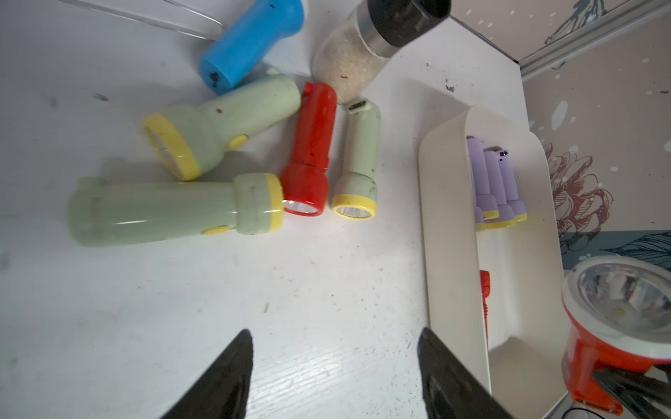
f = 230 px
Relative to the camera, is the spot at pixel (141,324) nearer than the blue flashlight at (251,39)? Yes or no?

Yes

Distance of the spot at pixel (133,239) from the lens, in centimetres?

I'd estimate 14.0 centimetres.

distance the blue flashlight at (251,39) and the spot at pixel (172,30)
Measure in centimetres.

I get 6.7 centimetres.

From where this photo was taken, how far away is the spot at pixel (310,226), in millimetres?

The spot at pixel (310,226) sits about 239 millimetres away.

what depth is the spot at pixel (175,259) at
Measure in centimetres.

Estimated at 17.7 centimetres.

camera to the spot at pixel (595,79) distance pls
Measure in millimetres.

About 543 millimetres.

